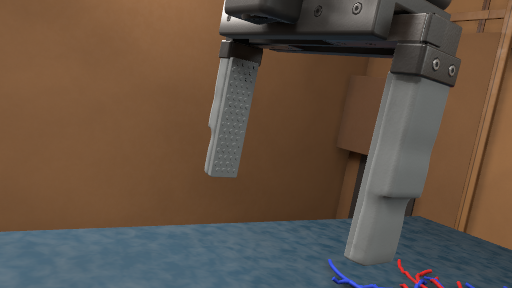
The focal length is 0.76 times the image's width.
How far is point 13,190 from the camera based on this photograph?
1623 mm

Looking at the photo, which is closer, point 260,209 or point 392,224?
point 392,224

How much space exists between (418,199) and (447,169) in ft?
0.828

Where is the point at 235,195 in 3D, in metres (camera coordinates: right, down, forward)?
(-0.120, 0.301, 2.289)

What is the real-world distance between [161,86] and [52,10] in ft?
1.808

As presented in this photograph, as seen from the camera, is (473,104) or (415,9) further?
(473,104)

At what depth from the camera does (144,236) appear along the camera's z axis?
43.98 inches

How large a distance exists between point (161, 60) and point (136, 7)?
0.258m

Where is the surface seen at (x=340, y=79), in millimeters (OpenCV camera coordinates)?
(564, -430, 2611)

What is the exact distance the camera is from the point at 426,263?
1343 millimetres

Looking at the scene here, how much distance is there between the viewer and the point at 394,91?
14.3 cm

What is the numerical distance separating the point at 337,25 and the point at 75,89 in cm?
174.6

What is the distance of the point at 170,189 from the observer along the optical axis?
80.25 inches

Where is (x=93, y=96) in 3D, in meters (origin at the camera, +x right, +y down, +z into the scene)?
(-0.720, -0.210, 1.734)

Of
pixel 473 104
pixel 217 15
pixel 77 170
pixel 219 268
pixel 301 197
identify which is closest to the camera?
pixel 219 268

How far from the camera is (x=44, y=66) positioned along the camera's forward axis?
1.603 meters

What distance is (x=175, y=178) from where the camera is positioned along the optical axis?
2.043 meters

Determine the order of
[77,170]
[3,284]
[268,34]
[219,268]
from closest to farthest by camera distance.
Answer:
[268,34], [3,284], [219,268], [77,170]

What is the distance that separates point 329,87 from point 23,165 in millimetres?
1786

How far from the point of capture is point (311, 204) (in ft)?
8.780

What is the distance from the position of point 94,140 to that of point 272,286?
1.182 m

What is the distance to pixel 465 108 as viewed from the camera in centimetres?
217.8

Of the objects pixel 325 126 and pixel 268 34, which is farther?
pixel 325 126
